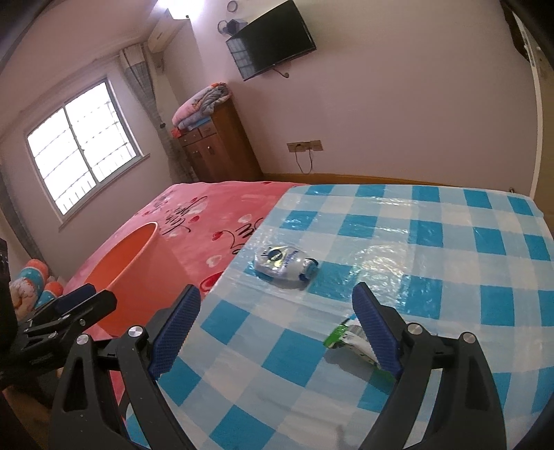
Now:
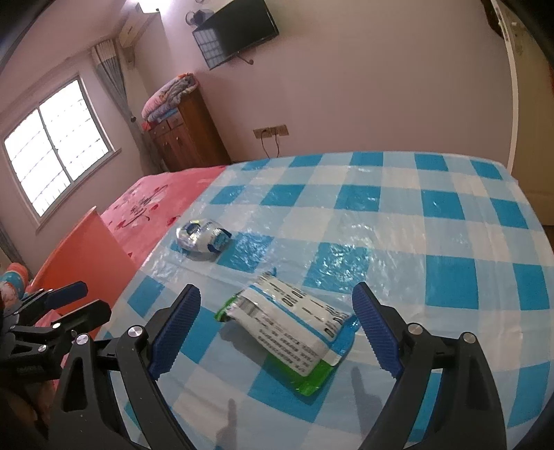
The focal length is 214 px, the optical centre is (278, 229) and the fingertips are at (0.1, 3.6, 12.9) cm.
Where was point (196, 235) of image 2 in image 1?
[284, 263]
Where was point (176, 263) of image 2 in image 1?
[258, 288]
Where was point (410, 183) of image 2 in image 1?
[463, 221]
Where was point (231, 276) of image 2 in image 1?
[326, 304]
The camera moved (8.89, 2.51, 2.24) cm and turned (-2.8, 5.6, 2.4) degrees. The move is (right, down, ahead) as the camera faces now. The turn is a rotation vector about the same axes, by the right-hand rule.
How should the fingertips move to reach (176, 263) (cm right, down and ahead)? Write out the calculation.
In image 1: (258, 288)
Lens distortion: too large to triangulate
Depth by eye ≈ 27.6 cm
Right of the camera ≈ -14.4 cm
Down from the camera ≈ 4.8 cm
Offset = (right, down, depth) − fingertips = (-14.4, 4.8, 27.6) − (0.1, 3.6, 12.9) = (-14.5, 1.2, 14.7) cm
Between the fingers? no
